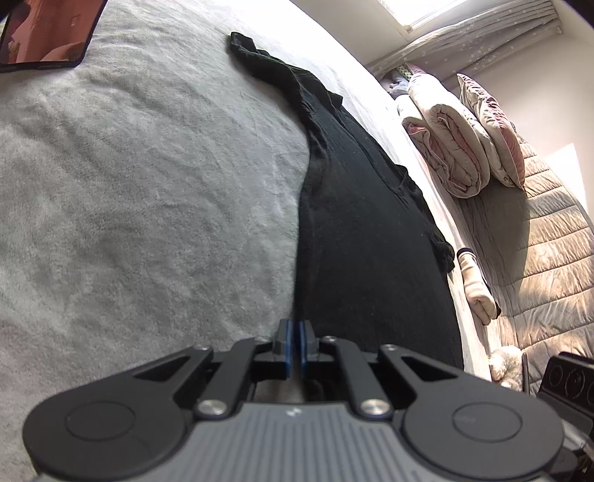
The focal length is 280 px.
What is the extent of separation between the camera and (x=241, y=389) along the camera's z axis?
71mm

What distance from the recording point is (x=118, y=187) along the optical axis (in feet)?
0.383

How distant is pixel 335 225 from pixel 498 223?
1.213m

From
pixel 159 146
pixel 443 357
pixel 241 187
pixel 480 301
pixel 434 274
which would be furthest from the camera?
pixel 480 301

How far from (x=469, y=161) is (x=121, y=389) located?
1.355 metres

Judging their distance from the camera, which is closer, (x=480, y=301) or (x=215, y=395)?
(x=215, y=395)

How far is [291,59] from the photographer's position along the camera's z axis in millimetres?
396

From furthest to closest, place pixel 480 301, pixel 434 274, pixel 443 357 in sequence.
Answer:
pixel 480 301 > pixel 434 274 > pixel 443 357

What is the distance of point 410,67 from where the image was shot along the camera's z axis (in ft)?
5.462

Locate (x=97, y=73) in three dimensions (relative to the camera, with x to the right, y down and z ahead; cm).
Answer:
(-13.5, -13.0, 12.2)

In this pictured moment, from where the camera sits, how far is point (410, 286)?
325 millimetres

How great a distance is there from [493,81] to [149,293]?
2809 millimetres

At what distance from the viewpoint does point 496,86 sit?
1509mm

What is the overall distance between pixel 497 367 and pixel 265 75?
0.857m

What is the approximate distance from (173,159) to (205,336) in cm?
10.3

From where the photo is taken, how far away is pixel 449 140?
3.158 feet

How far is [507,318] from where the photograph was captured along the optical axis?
80.4 cm

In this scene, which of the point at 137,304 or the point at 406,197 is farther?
the point at 406,197

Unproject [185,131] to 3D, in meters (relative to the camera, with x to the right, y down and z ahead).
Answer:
(-0.072, -0.088, 0.163)

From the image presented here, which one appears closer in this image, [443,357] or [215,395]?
[215,395]

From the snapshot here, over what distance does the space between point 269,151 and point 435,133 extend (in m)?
1.059

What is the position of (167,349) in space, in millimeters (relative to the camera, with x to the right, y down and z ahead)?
(-55, 39, 109)

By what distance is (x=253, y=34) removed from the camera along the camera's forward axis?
33.1 centimetres
